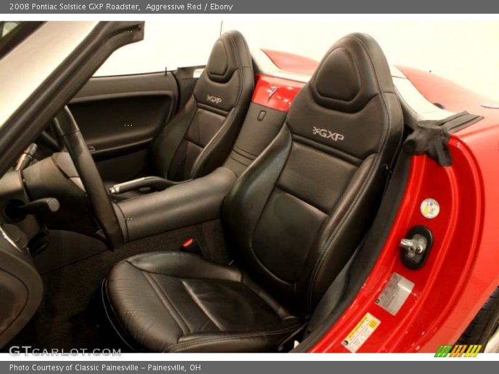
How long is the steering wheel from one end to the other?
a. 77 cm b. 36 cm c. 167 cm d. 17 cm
b
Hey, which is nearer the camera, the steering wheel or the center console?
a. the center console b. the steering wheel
b
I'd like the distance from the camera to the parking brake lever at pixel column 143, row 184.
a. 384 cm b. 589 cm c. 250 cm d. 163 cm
d
